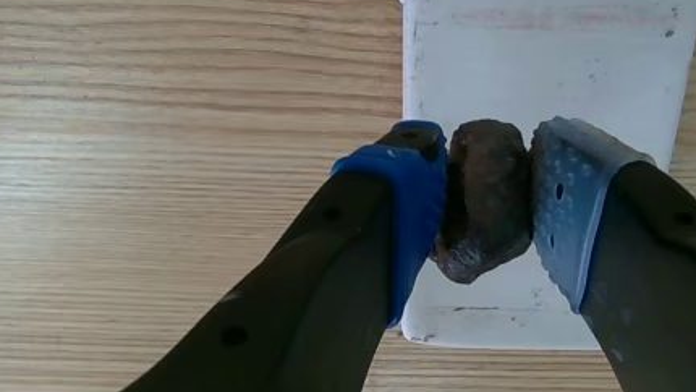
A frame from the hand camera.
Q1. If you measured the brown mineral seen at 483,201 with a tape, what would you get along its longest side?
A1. Approximately 1.3 inches.

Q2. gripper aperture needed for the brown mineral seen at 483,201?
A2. I'd estimate 0.7 inches.

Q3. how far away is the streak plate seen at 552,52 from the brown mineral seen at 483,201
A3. Roughly 1.3 inches in a straight line.

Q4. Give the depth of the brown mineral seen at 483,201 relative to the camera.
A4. 5.2 inches, roughly.

